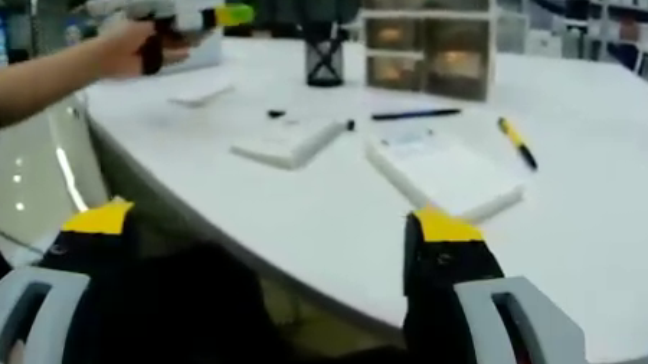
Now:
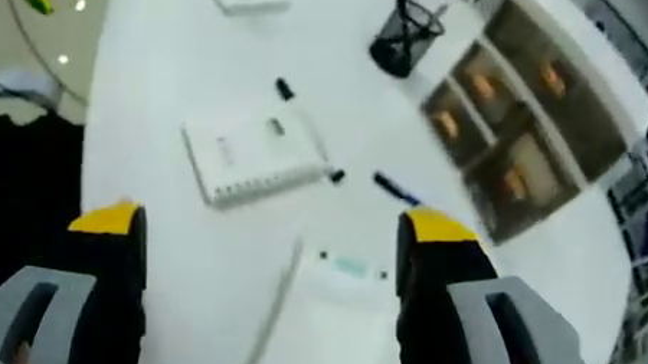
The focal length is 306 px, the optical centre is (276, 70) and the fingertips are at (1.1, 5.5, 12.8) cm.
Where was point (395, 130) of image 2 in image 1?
[363, 100]
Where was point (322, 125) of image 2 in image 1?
[317, 116]
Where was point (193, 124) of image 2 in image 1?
[240, 143]
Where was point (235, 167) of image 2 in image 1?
[291, 141]
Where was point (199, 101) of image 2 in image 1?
[226, 140]
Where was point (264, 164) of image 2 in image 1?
[306, 133]
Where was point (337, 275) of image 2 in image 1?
[405, 144]
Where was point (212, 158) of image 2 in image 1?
[270, 146]
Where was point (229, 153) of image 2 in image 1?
[278, 140]
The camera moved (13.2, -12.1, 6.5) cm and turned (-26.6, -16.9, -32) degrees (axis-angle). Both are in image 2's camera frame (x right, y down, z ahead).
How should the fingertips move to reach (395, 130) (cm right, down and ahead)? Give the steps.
Same point in image 1: (363, 100)
Lens distortion: small
Corrected for the turn = (363, 100) rotated by (26.6, 16.9, 32) degrees = (480, 33)
Shift in y = 33 - 130 = -97 px
Pixels from centre = 33 - 70 = -37 px
Depth = (focal length * move down - pixels from centre * move ahead) / shift = (306 * (-12.1) - (-37) * 6.5) / (-97) = (-3702.6 - (-240.5)) / (-97) = -3462.1 / (-97) = 35.7 cm
Right of the camera ≈ 14.9 cm
Down from the camera ≈ 7.4 cm
Offset = (right, down, depth) - fingertips = (14.9, 7.4, 35.7) - (1.1, 5.5, 12.8) = (13.8, 1.9, 22.9) cm
Between the fingers? no
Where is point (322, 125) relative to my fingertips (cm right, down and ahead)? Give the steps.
Same point in image 1: (317, 116)
Lens distortion: small
Corrected for the turn = (317, 116) rotated by (26.6, 16.9, 32) degrees = (421, 19)
Shift in y = 19 - 125 = -106 px
Pixels from centre = 19 - 70 = -51 px
Depth = (focal length * move down - pixels from centre * move ahead) / shift = (306 * (-12.1) - (-51) * 6.5) / (-106) = (-3702.6 - (-331.5)) / (-106) = -3371.1 / (-106) = 31.8 cm
Right of the camera = (x - centre x) * depth / focal length = (322 - 276) * 31.8 / 306 = 4.8 cm
Down from the camera = (y - centre y) * depth / focal length = (125 - 70) * 31.8 / 306 = 5.7 cm
Offset = (right, down, depth) - fingertips = (4.8, 5.7, 31.8) - (1.1, 5.5, 12.8) = (3.7, 0.2, 19.0) cm
Between the fingers? no
